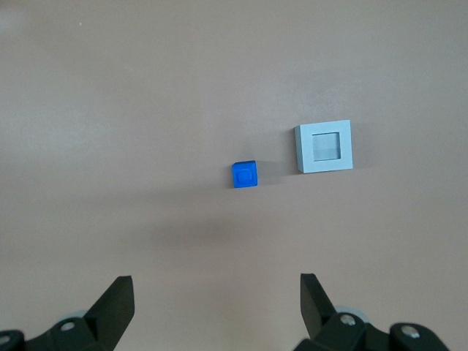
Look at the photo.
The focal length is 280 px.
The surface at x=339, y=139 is 3.0 in above the table.
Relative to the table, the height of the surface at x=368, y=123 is 0.0 in.
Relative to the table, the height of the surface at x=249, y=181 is 3.0 in.
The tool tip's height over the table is 18.4 in.
